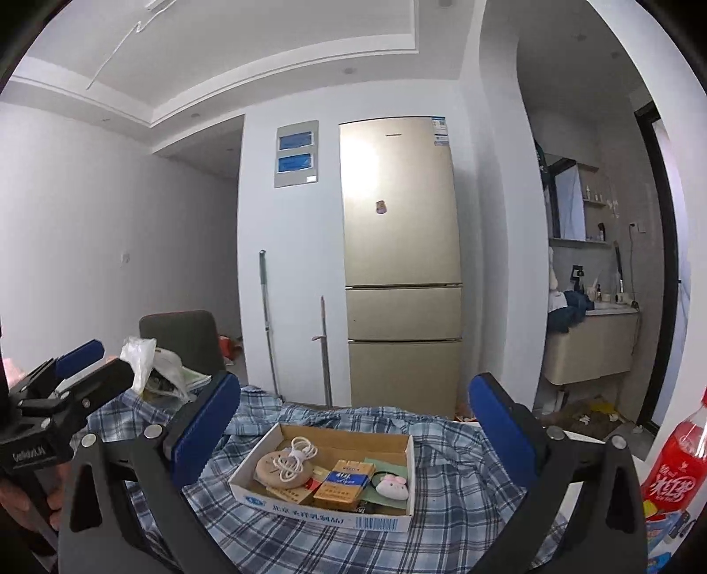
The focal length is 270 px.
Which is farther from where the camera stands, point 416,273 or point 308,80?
point 308,80

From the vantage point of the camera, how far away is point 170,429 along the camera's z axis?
0.065 metres

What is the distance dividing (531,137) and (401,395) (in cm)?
152.2

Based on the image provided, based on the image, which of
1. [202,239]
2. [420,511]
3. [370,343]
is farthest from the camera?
[202,239]

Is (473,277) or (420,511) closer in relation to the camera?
(420,511)

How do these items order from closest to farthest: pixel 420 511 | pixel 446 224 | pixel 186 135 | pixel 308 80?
1. pixel 420 511
2. pixel 446 224
3. pixel 308 80
4. pixel 186 135

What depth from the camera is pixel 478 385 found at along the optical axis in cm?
9.8

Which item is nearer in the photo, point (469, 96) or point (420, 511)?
point (420, 511)

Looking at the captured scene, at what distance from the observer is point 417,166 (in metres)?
1.108

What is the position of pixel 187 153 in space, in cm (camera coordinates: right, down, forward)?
(-182.7, -156.9, 230.1)

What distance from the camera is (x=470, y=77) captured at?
1174 mm

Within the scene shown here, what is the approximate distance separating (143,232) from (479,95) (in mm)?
3038

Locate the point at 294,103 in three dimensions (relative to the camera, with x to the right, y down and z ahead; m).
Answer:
(-0.453, -1.488, 1.688)

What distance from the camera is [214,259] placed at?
3199 millimetres

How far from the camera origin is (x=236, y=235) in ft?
11.842

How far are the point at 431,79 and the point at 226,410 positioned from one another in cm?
225.2

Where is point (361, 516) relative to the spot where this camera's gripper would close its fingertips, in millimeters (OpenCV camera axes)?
(9, 221, 108)

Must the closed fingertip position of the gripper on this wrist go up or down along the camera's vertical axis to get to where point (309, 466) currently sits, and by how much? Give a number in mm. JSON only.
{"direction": "down", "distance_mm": 211}

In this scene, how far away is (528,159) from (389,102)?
1066mm

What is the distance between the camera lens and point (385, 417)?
0.482 m

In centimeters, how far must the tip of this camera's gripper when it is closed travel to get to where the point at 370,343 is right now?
112.3

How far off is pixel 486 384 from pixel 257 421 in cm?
52.2

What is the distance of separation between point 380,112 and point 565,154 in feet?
4.643

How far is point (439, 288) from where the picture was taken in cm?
114.8

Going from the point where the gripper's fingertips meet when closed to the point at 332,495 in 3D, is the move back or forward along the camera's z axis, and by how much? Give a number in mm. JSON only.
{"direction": "forward", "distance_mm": 138}

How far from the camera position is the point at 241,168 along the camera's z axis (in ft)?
5.971

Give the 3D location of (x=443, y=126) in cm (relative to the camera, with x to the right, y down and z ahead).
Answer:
(43.3, -80.2, 106.1)
